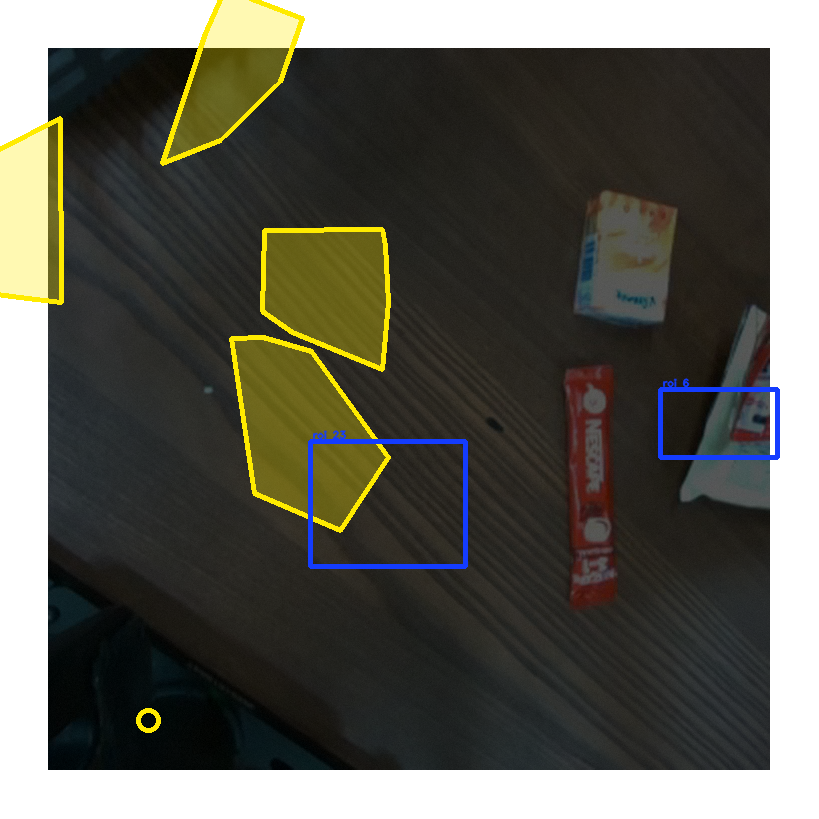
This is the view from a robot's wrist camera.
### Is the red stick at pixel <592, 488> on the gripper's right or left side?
Right

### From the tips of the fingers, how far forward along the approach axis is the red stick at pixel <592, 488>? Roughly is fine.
281mm

